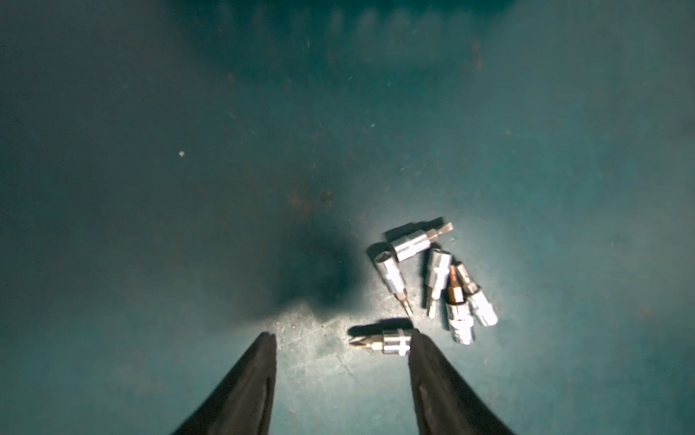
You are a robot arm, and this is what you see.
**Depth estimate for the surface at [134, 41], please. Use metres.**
roughly 0.108 metres

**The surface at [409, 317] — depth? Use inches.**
roughly 5.1 inches

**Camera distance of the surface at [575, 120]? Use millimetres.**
roughly 129 millimetres

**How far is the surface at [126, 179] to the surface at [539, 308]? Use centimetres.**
roughly 22.2 centimetres

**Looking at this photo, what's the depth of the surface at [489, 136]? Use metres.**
roughly 0.126 metres

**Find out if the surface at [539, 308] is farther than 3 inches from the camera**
yes

